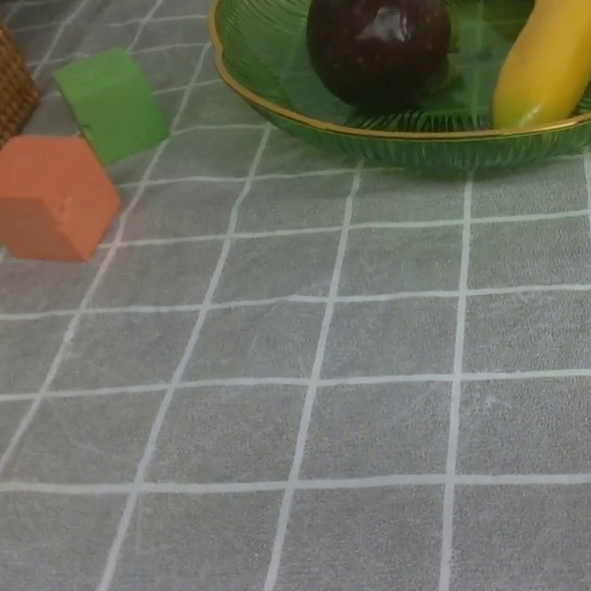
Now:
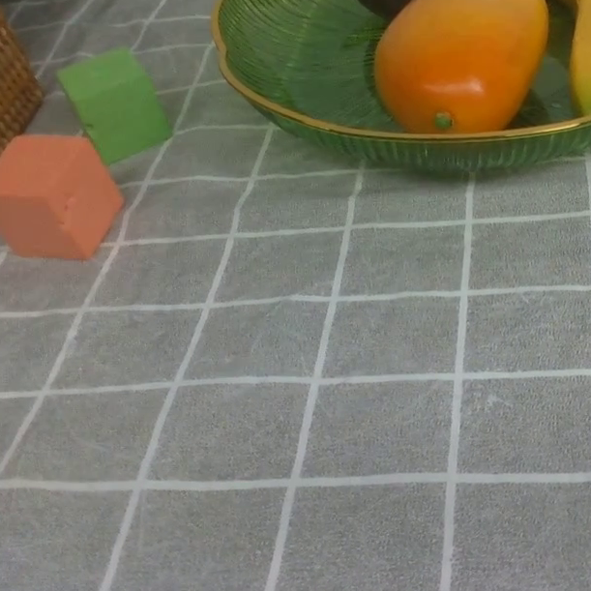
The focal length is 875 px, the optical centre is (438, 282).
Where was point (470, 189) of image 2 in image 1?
[468, 188]
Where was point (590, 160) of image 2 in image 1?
[588, 158]
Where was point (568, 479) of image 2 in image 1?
[567, 480]
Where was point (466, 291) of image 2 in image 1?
[465, 291]
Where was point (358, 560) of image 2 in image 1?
[356, 563]
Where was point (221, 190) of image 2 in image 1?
[219, 190]
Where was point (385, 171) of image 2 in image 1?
[383, 171]
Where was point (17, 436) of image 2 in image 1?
[14, 439]
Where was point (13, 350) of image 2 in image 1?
[9, 352]
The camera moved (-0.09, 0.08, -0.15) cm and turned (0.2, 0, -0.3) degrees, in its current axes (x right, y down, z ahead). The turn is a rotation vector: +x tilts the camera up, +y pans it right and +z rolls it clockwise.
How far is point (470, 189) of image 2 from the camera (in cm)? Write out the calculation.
Same point in image 1: (468, 188)
Lens distortion: small
With the camera's turn undone = (468, 188) rotated by (-0.2, 0, 0.3) degrees = (468, 191)
Shift in x = 468 − 470 = -2 px, too small to triangulate
Depth by eye ≈ 36.3 cm
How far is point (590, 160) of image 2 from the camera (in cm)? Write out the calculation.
Same point in image 1: (588, 158)
Lens distortion: small
With the camera's turn undone = (588, 158) rotated by (-0.2, 0, 0.3) degrees = (589, 162)
Shift in y = 162 − 160 = 2 px, too small to triangulate
Depth by eye ≈ 36.5 cm
